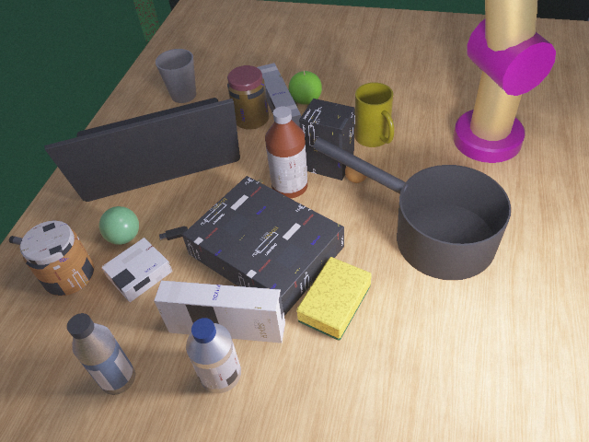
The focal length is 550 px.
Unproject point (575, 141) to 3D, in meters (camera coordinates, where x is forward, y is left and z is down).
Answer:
(1.070, -0.545, -0.154)

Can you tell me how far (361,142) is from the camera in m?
1.100

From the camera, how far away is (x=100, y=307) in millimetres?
897

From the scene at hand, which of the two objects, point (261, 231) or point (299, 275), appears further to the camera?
point (261, 231)

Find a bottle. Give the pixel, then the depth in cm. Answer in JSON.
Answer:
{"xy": [100, 354], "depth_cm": 71.6}

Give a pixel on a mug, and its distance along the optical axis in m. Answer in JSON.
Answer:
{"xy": [374, 116], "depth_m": 1.039}

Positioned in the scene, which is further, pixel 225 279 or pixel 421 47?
pixel 421 47

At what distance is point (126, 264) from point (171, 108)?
1.418ft

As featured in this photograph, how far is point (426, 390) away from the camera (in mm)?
770

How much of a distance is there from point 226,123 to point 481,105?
0.460 metres

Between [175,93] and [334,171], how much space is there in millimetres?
423

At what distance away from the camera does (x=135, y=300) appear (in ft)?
2.953

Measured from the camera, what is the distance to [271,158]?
0.960 meters

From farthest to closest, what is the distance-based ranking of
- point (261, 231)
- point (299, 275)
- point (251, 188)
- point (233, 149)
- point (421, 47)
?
point (421, 47)
point (233, 149)
point (251, 188)
point (261, 231)
point (299, 275)

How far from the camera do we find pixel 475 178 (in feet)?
3.006

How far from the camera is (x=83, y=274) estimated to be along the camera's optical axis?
0.905m

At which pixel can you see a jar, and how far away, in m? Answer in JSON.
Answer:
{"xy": [57, 258], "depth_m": 0.849}

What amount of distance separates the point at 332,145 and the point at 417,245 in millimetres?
220

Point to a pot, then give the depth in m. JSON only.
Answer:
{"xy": [441, 215], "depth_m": 0.968}

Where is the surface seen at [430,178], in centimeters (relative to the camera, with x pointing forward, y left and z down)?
(93.4, -23.0, -7.2)

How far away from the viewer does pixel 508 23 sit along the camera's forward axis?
84.8 cm
